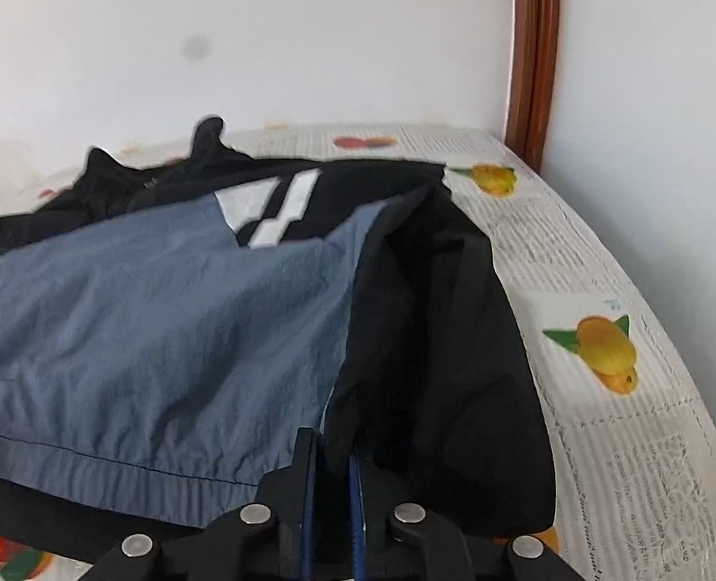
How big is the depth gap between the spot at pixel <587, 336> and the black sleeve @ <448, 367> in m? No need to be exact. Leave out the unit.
0.09
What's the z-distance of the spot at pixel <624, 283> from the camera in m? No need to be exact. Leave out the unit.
0.28
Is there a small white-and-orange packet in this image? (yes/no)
No.
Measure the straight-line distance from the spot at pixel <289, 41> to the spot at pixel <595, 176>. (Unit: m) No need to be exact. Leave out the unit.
0.49
